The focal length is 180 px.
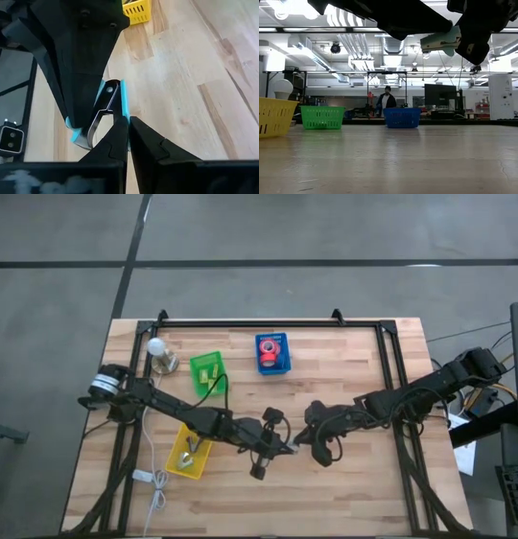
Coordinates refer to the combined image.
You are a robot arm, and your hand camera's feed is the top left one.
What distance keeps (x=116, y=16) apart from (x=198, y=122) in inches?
7.05

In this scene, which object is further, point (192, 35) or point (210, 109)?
point (192, 35)

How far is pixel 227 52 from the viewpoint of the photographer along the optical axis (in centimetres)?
26.8

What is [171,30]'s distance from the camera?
323 mm

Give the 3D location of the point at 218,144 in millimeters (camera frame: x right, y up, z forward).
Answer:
(106, -56, 219)

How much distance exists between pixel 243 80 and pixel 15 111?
192.7cm

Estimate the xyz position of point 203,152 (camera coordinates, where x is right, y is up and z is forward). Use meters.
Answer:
(0.088, -0.067, 0.220)

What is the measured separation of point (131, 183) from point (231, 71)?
20.4 centimetres

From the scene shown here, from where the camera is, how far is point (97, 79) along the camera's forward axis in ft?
0.38

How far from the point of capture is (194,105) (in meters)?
0.25

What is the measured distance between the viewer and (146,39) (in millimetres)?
334

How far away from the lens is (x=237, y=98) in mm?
235

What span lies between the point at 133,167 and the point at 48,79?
176 millimetres

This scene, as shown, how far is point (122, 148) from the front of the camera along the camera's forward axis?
67 mm

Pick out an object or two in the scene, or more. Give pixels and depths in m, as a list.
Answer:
- staple remover [109, 105]: 0.129 m

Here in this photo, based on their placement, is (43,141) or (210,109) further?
(43,141)

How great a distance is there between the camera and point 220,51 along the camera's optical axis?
27.2 cm

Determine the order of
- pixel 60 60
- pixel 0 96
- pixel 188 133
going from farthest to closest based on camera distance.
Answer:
pixel 0 96, pixel 188 133, pixel 60 60
